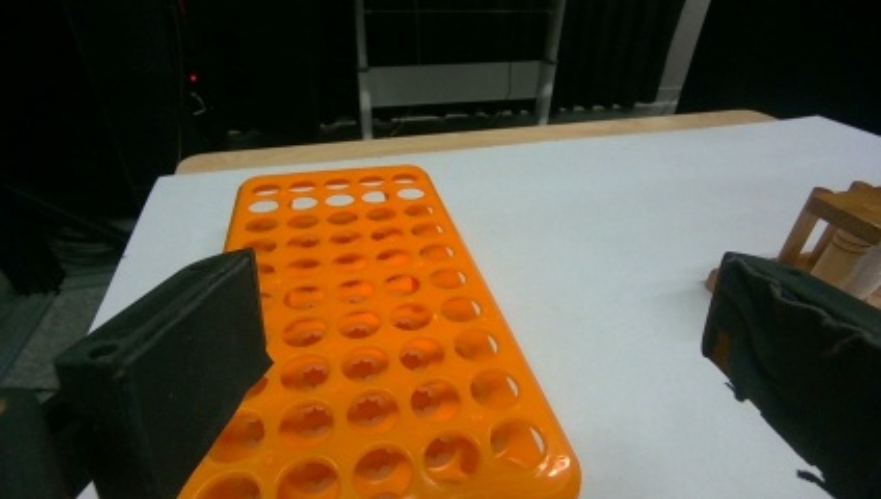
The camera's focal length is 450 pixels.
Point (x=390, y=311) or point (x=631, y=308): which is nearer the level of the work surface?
point (x=631, y=308)
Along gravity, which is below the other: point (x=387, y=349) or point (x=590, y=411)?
point (x=590, y=411)
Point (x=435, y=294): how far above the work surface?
48 millimetres
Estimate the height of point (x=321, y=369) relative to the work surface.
46 millimetres
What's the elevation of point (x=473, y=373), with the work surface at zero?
48 millimetres
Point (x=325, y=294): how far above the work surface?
47 millimetres
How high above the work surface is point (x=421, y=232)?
45 millimetres
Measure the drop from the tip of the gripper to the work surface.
115 millimetres
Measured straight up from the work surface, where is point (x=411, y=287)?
45 millimetres
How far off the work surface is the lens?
186 millimetres
